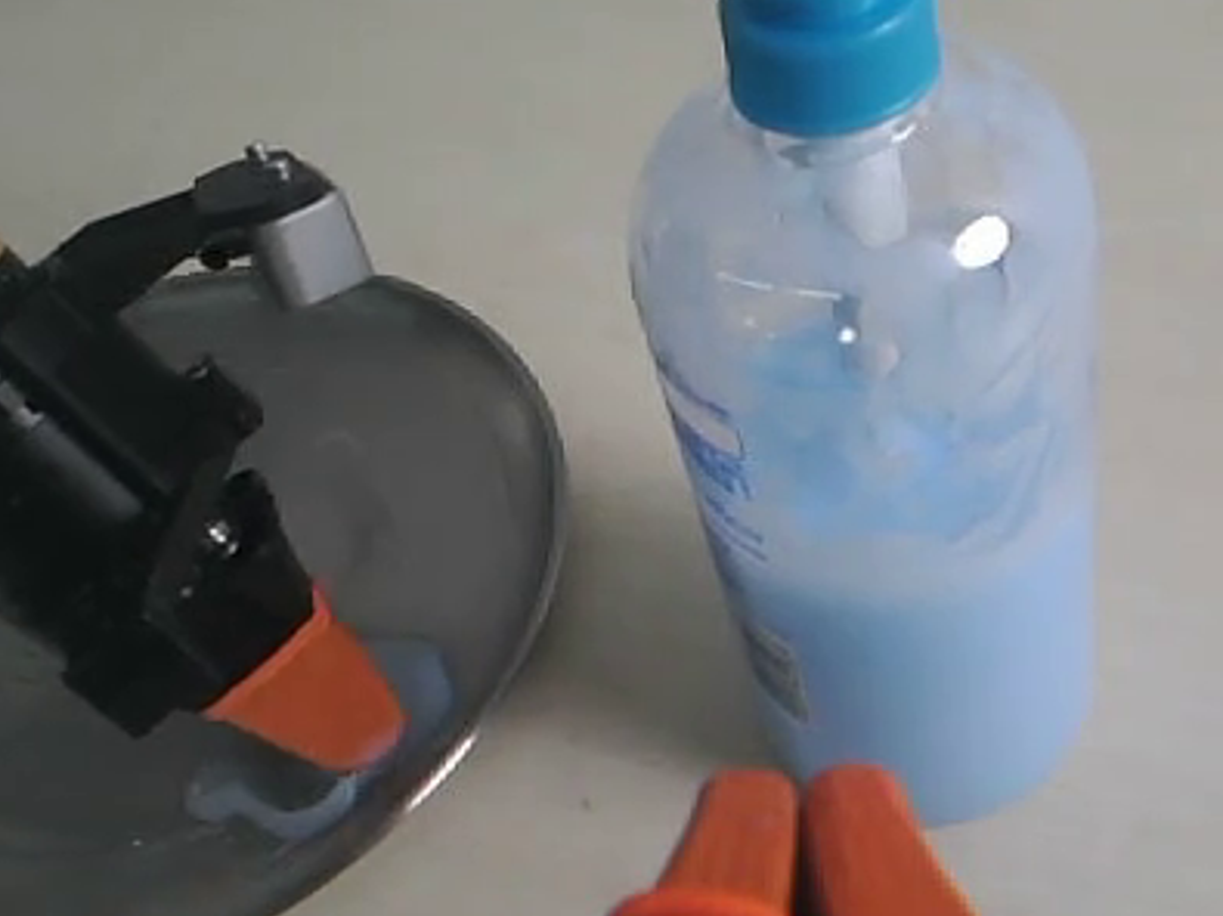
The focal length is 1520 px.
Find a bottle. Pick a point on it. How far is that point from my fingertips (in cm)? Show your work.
Where the fingertips would meet: pixel (799, 892), depth ≈ 12.0 cm
Bottle: pixel (877, 465), depth ≈ 27.3 cm
Ahead = object depth - fingertip depth = 27.3 - 12.0 = 15.3 cm
Right of the fingertips ≈ 1.6 cm
Down from the fingertips ≈ -3.3 cm
Straight-line distance = sqrt(ahead^2 + right^2 + down^2) = sqrt(15.3^2 + 1.6^2 + (-3.3)^2) = 15.7 cm
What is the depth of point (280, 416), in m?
0.505
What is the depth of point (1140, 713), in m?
0.395
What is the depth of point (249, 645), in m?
0.343
